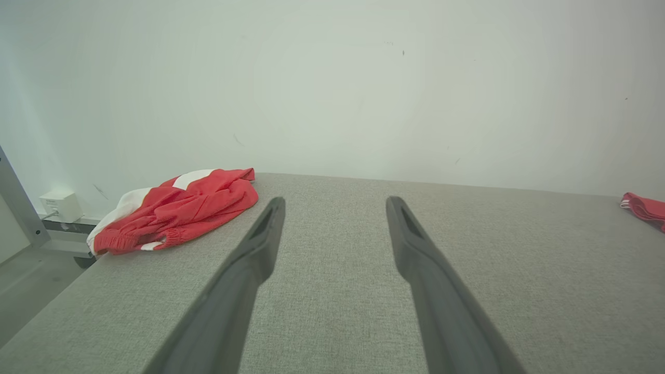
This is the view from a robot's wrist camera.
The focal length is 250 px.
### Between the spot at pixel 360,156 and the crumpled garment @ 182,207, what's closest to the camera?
the crumpled garment @ 182,207

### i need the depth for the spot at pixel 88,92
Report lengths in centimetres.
62.5 centimeters

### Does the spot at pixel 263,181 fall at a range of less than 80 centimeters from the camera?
yes

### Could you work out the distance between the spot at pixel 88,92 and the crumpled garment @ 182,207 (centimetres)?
61.4 centimeters

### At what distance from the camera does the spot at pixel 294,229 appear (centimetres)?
33.7 centimeters

